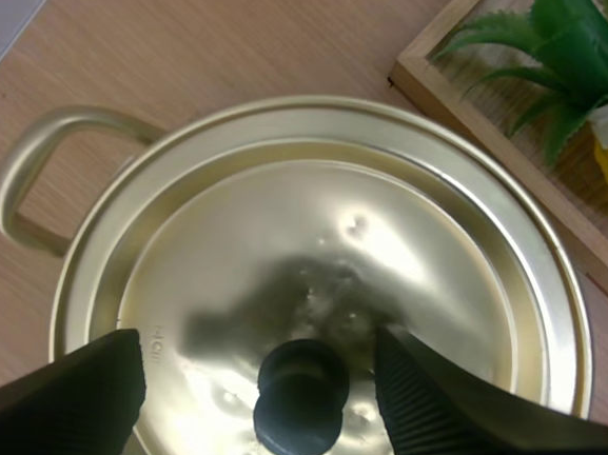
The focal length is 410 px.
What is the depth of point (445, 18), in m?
0.162
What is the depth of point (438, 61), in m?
0.177
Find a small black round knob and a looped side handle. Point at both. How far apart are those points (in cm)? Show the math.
Small black round knob: at (299, 397), depth ≈ 10.3 cm
Looped side handle: at (34, 173), depth ≈ 11.2 cm
Difference in the image plane ≈ 9.4 cm
Depth difference = 11.2 - 10.3 = 0.9 cm
Total distance = √(difference in the image plane² + depth difference²) = √(9.4² + 0.9²) = 9.4 cm
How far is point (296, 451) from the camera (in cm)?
10.3
